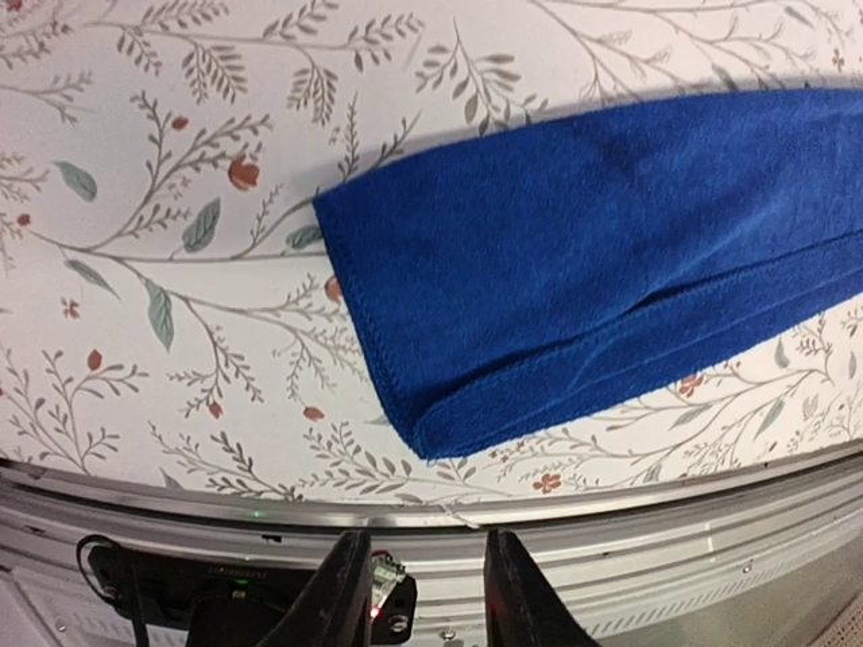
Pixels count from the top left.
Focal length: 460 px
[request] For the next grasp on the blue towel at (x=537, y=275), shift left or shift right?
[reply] Right.
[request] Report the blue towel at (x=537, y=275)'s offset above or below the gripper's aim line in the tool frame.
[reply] 1.0 in up.
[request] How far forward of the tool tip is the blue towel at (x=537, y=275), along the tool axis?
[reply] 4.2 in.
